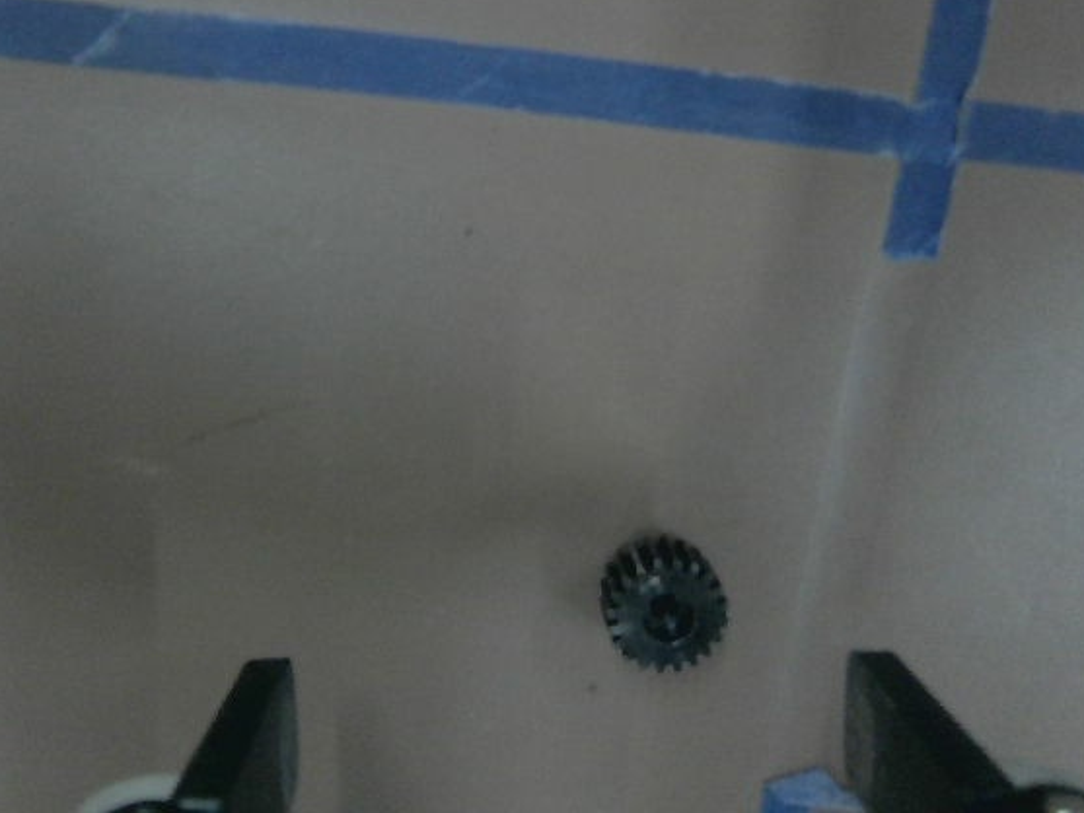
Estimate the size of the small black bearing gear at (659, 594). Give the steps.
Physical span: about 2.4 cm
Endpoints: (639, 540), (686, 664)
Span in the image = sqrt((686 - 639)^2 + (664 - 540)^2) = 133 px
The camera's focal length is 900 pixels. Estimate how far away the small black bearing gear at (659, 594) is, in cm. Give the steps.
Distance = focal length * physical span / span in the image = 900 * 2.4 / 133 = 16.2 cm
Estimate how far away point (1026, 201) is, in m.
0.15
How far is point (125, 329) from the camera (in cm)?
15.5
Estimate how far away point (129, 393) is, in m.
0.16
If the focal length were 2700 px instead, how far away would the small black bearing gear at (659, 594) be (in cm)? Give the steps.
Distance = focal length * physical span / span in the image = 2700 * 2.4 / 133 = 48.7 cm
